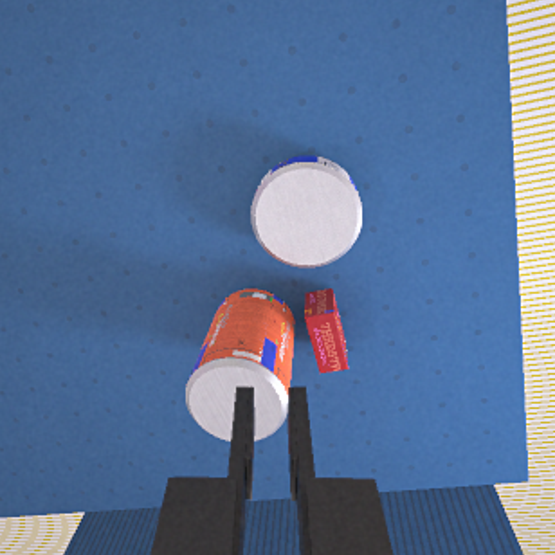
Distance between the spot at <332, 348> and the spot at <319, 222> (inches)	4.2 inches
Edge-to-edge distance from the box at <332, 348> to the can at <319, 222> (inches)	1.4 inches
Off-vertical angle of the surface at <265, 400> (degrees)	90 degrees
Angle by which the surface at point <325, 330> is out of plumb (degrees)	90 degrees
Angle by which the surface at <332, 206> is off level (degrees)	0 degrees
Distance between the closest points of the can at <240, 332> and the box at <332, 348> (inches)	0.6 inches
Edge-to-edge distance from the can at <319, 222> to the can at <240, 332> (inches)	1.7 inches
